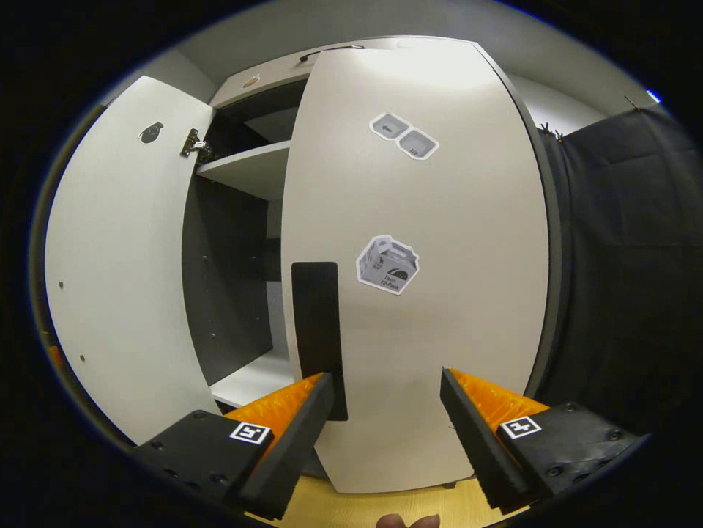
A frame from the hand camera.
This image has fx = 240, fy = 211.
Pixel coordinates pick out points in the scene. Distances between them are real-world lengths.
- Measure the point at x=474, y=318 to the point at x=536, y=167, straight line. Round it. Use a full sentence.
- A straight line from the point at x=474, y=318 to the point at x=536, y=167 would be 20 cm long.
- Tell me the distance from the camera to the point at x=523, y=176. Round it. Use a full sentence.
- The z-distance from the camera to the point at x=523, y=176 is 18 cm.
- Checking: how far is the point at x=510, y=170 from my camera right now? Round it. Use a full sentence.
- Seen from the camera, the point at x=510, y=170 lies at a depth of 18 cm.
